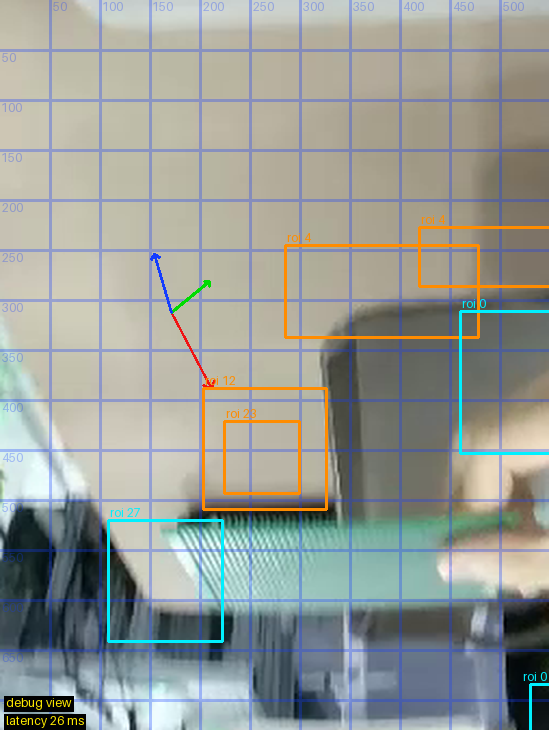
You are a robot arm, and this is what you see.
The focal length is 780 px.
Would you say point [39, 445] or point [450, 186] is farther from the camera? point [39, 445]
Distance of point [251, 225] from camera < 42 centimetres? nope
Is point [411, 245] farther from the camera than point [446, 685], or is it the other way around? point [446, 685]
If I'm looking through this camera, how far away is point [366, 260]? 64.4 centimetres
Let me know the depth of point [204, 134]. 55.9 centimetres
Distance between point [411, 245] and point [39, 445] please 68.9 centimetres
